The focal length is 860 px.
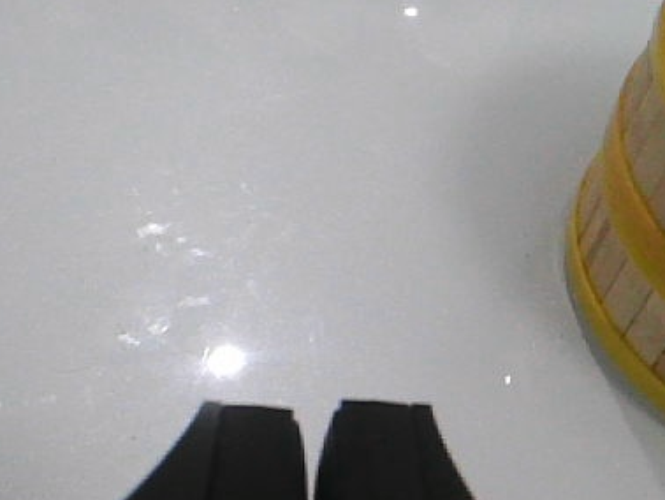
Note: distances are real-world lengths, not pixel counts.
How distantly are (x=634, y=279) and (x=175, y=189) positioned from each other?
218 mm

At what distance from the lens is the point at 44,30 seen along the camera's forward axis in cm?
49.5

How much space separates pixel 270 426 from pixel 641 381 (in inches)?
11.77

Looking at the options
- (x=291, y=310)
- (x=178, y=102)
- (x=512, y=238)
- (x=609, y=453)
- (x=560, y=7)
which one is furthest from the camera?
(x=560, y=7)

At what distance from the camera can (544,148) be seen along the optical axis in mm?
467

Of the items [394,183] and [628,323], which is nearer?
[628,323]

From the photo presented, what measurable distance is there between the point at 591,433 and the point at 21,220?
0.903 ft

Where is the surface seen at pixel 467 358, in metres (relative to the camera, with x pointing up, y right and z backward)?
(-0.048, 0.059, -0.381)

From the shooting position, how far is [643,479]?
1.156 feet

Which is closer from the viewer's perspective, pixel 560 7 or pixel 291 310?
pixel 291 310

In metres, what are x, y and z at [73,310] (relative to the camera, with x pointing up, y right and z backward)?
(-0.027, -0.115, -0.380)

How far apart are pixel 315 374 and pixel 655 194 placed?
15.4cm

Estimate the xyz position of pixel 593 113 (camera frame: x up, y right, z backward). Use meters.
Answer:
(0.075, 0.145, -0.486)

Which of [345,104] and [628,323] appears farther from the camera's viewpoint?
[345,104]

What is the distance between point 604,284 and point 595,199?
4.0 cm

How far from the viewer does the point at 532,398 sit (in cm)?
37.1

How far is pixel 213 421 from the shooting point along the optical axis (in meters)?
0.10

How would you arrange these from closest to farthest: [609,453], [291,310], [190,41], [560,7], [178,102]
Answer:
[609,453] < [291,310] < [178,102] < [190,41] < [560,7]

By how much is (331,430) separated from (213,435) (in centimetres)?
1.6

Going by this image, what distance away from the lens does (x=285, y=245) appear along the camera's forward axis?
1.351ft

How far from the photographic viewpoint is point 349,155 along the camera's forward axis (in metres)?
0.45

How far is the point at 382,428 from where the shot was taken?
0.342 ft

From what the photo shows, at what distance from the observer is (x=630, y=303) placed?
36.3 cm
